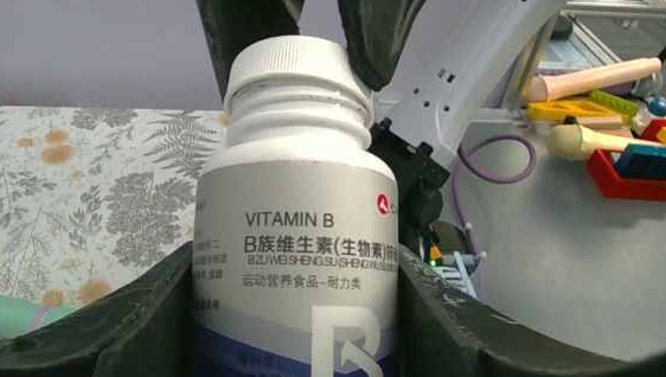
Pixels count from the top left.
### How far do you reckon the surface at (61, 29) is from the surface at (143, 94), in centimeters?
14.2 centimeters

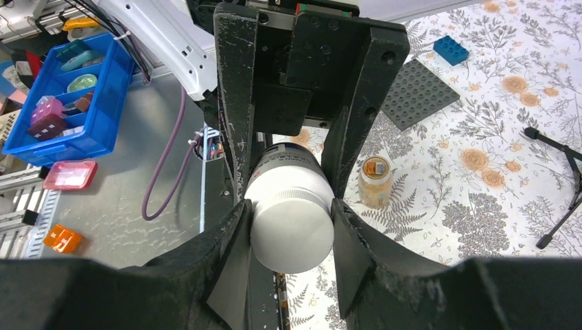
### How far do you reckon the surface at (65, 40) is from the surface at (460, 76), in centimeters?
132.3 centimeters

